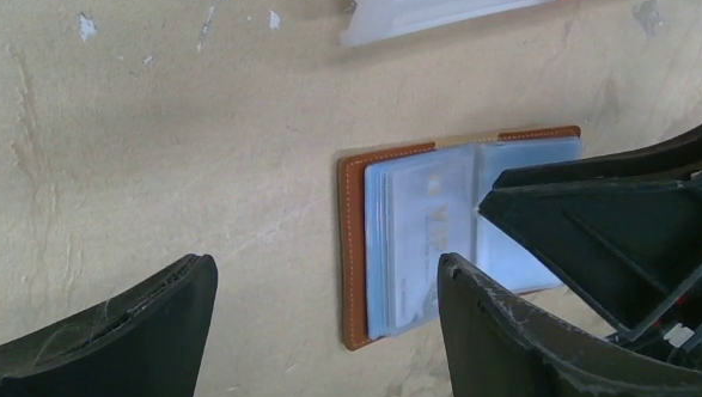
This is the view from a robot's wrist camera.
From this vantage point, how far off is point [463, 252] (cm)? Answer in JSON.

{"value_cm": 29.0}

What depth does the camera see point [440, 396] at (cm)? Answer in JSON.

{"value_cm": 32.6}

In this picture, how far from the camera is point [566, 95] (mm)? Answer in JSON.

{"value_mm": 317}

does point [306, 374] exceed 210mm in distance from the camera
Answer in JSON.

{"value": true}

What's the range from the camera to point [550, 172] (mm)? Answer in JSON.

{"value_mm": 250}

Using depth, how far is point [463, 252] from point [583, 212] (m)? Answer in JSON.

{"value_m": 0.090}

